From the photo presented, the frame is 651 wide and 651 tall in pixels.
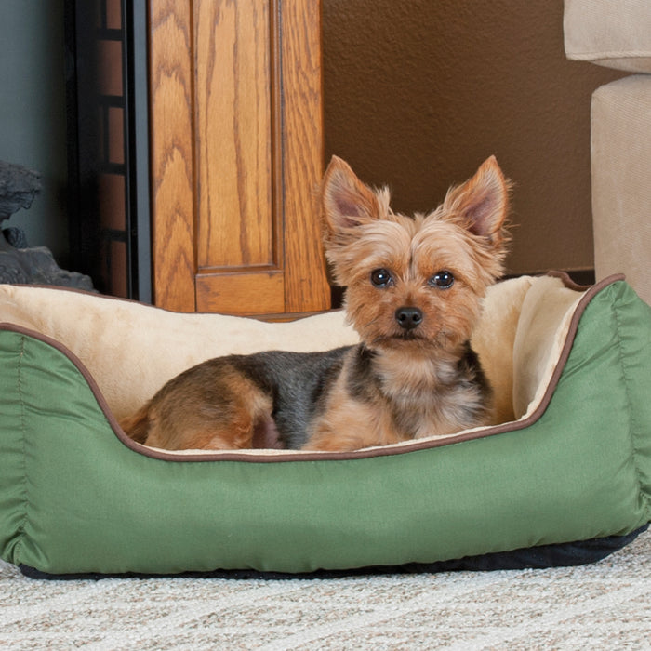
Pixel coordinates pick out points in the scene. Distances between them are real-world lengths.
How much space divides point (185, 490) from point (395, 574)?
15.6 inches

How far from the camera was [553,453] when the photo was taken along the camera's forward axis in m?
3.09

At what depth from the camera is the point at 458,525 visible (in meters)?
3.00

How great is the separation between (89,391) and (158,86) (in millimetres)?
2519

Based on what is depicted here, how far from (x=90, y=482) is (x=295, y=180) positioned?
9.78ft

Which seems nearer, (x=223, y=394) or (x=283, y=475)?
(x=283, y=475)

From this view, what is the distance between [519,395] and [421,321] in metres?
0.78

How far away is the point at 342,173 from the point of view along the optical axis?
3894 mm

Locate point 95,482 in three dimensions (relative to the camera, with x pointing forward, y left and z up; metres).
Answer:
(3.02, 0.35, -0.24)

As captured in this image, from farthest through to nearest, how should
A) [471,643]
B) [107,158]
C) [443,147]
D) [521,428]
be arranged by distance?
[443,147]
[107,158]
[521,428]
[471,643]

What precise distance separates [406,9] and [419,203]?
0.90m

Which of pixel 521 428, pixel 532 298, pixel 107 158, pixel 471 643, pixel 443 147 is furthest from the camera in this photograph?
pixel 443 147

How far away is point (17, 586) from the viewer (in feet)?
10.1

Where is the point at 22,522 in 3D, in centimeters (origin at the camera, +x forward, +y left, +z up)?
(309, 47, -31)

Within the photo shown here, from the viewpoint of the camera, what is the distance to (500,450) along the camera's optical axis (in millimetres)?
3058

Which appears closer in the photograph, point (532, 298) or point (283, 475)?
point (283, 475)

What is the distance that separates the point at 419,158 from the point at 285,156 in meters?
3.09

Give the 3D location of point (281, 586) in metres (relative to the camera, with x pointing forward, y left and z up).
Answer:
(3.05, 0.07, -0.40)

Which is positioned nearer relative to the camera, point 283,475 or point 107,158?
point 283,475

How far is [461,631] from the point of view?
269 cm

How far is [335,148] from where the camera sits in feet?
28.3

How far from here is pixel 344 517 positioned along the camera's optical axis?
2.96 m

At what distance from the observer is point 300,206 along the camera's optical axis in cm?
594
